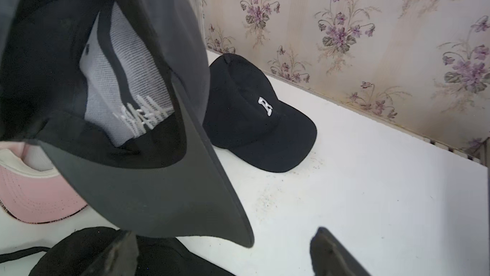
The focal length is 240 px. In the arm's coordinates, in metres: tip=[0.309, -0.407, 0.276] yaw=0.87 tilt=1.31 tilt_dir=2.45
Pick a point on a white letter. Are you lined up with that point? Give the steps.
White letter: pixel (267, 107)
Spot straight below the gripper: below the picture
Gap right in the picture ≈ 0.074 m
Gap up in the picture ≈ 0.291 m
Picture right, in the arm's axes = (cos(yaw), sin(yaw)) = (cos(0.87), sin(0.87)) = (0.645, 0.764)
Picture up, in the arm's axes = (-sin(yaw), cos(yaw)) = (-0.764, 0.645)
Move = gap right × picture right + gap up × picture up = 0.074 × (0.645, 0.764) + 0.291 × (-0.764, 0.645) = (-0.175, 0.244) m
New position = tip + move = (0.309, -0.407) + (-0.175, 0.244) = (0.134, -0.163) m
Distance to move = √((-0.175)² + 0.244²) = 0.300 m
Lined up (within 0.02 m)? 0.300 ≥ 0.02, so no
